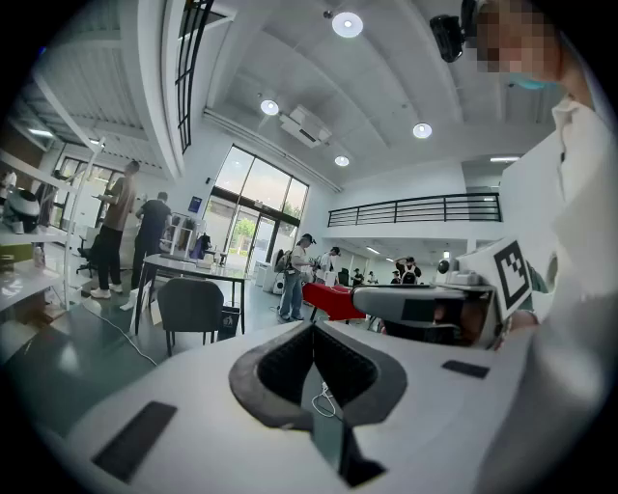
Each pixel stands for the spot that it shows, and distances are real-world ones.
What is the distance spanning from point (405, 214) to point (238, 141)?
638.7 cm

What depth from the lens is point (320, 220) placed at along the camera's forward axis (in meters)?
6.748

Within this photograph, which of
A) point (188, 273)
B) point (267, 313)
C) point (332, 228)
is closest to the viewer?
point (188, 273)

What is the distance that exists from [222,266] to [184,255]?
4.862ft

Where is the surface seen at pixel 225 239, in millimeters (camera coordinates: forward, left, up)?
(4599, 2983, 255)

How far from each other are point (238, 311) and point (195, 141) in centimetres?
541.2

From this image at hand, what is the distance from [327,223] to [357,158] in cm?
331.4

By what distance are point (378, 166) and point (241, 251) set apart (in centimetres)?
640.6

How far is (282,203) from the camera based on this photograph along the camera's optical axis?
5820mm

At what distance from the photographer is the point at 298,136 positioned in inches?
176.87

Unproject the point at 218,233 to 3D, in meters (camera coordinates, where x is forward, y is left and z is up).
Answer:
(4.446, 3.161, 0.480)

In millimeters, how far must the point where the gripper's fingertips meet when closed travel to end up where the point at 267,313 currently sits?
2936

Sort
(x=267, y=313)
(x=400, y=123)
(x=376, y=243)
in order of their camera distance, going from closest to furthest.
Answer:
(x=267, y=313)
(x=400, y=123)
(x=376, y=243)

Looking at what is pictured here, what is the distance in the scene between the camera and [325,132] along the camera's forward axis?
419.3cm

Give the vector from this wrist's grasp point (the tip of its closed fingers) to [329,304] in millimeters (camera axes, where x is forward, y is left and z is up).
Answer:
(1922, -250, -783)

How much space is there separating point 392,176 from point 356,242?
10.264 feet

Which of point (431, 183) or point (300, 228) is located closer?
point (431, 183)

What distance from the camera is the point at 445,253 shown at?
13.560 ft

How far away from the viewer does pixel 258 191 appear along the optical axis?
5.178 meters

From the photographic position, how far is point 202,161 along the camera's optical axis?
3.646 m

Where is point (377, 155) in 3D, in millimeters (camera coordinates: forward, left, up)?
(5300, -2759, 3887)

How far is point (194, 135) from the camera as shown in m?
3.293

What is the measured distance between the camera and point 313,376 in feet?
3.804

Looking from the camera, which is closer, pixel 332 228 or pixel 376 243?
pixel 376 243

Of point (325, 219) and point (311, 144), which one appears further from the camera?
point (325, 219)

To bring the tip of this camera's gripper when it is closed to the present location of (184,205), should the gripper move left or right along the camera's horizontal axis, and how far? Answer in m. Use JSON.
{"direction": "left", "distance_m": 3.817}

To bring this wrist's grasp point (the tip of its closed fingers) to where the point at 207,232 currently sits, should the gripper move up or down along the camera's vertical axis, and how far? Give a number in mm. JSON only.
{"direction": "up", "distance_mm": 553}
